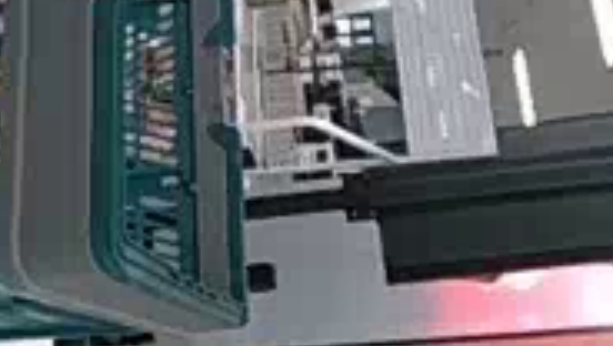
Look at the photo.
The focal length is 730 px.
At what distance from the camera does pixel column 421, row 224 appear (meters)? The depth is 1.637 meters.
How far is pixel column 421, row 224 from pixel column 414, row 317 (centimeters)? That's roughly 76.2 centimeters.
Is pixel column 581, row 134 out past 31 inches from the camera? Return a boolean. True
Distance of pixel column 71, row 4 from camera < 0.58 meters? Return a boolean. True
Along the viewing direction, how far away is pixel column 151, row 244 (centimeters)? The depth is 60.6 centimeters.
